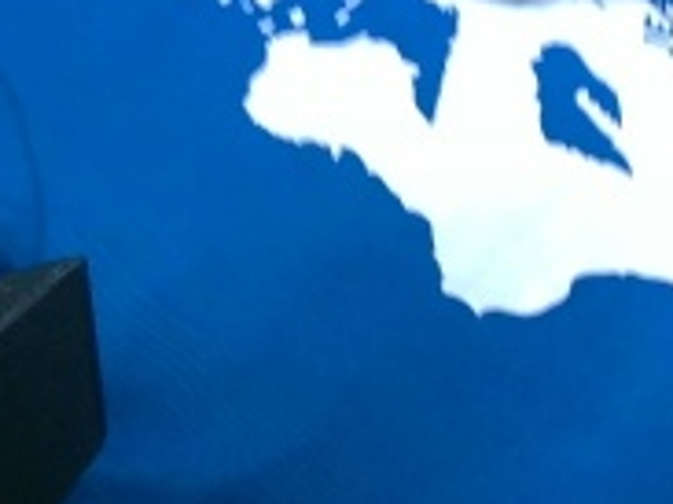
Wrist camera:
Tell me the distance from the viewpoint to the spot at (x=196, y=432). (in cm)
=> Looks like 12.5 cm.
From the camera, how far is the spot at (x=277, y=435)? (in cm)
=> The camera is 12.5 cm from the spot at (x=277, y=435).
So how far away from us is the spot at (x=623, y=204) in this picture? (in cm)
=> Roughly 14.5 cm from the viewpoint.
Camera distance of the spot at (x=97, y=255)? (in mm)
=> It's about 141 mm away.
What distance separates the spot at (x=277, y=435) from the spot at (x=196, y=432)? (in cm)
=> Roughly 1.2 cm in a straight line.
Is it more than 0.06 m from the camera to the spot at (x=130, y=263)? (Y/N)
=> Y
